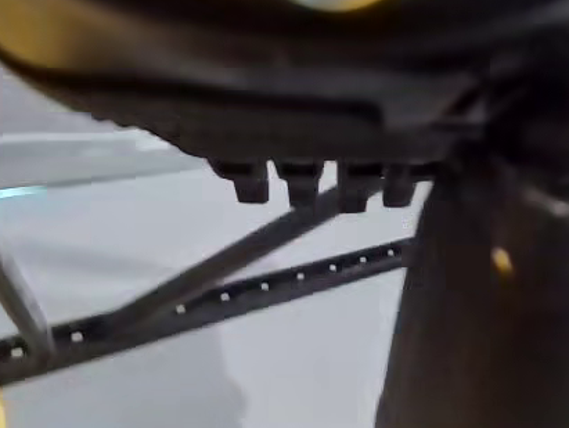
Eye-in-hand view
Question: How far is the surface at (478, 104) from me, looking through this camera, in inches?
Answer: 2.0 inches.

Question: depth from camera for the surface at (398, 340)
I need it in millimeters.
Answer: 68 millimeters.

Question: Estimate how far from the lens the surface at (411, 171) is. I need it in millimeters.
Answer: 75 millimeters.

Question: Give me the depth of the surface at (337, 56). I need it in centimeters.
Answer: 4.8 centimeters.

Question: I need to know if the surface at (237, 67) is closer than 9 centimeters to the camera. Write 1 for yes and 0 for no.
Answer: 1

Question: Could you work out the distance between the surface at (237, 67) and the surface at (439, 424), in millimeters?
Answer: 56 millimeters.

